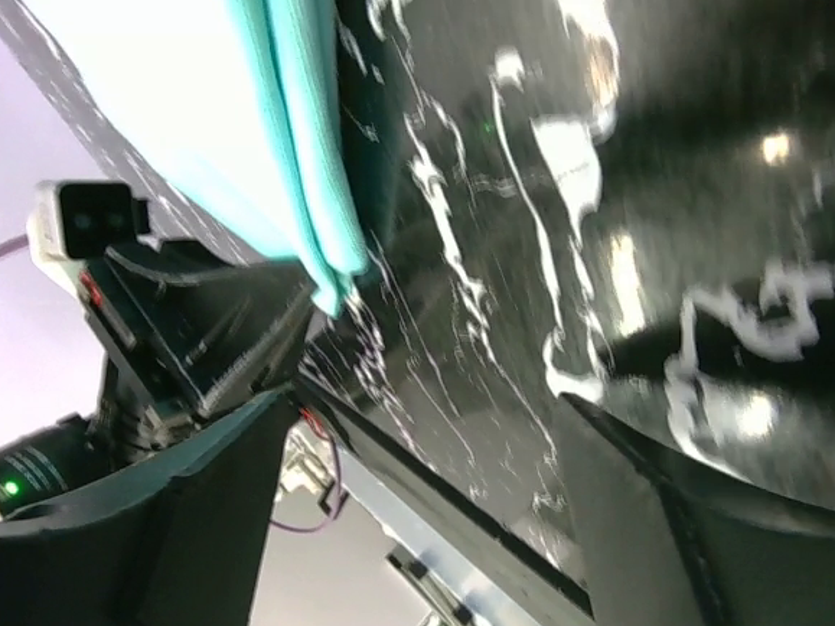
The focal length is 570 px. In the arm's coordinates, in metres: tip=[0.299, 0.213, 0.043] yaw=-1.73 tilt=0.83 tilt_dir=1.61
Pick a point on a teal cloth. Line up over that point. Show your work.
Teal cloth: pixel (225, 97)
Where the gripper would land: (509, 322)
Gap right in the picture ≈ -0.092 m
Gap up in the picture ≈ 0.037 m
Picture right, in the arm's axes = (cos(yaw), sin(yaw)) = (cos(-1.73), sin(-1.73)) = (-0.159, -0.987)
Picture up, in the arm's axes = (-sin(yaw), cos(yaw)) = (0.987, -0.159)
Move = gap right × picture right + gap up × picture up = -0.092 × (-0.159, -0.987) + 0.037 × (0.987, -0.159) = (0.051, 0.085) m
Goal = tip + move = (0.299, 0.213) + (0.051, 0.085) = (0.350, 0.298) m
Length of the move = √(0.051² + 0.085²) = 0.099 m
Already lined up (within 0.02 m)? 0.099 ≥ 0.02, so no
